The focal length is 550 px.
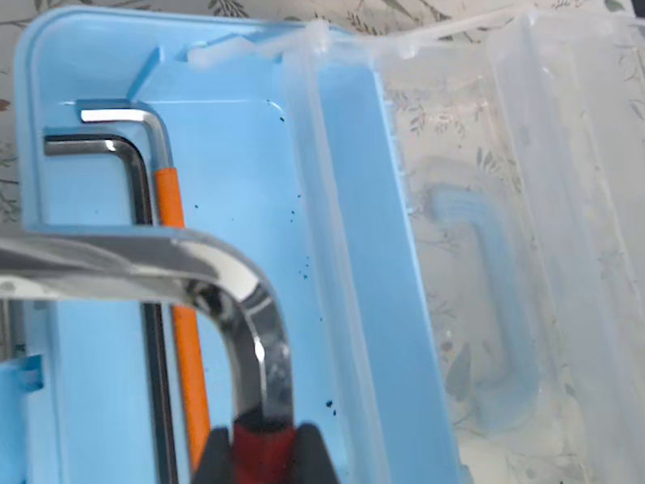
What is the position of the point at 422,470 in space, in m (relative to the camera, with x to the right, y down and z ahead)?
(0.039, 0.086, 0.253)

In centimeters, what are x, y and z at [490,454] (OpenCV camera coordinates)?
(9.3, 10.9, 35.1)

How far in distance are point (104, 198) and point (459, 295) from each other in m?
0.219

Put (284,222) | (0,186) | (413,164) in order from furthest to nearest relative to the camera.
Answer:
(413,164), (284,222), (0,186)

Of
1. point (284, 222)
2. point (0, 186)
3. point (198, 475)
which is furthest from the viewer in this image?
point (284, 222)

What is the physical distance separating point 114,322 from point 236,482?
0.558ft

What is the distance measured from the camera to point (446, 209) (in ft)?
1.181

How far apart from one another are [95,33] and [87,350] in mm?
124

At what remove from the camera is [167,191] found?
252 mm

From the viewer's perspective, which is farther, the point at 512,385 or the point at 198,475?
the point at 512,385

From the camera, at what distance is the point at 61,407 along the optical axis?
168mm

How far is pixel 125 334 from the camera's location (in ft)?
0.798

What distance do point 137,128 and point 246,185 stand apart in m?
0.063

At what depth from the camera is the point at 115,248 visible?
85 mm

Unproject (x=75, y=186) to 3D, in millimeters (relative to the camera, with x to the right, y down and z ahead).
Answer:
(-112, -23, 236)

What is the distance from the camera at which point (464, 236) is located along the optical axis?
0.364m

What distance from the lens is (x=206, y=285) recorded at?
0.087 metres

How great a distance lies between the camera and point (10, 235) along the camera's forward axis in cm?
8.4

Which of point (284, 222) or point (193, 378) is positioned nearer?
point (193, 378)

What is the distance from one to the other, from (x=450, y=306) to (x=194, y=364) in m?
0.166

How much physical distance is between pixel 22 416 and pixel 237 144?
159mm

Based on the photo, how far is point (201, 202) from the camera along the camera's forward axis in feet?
0.882
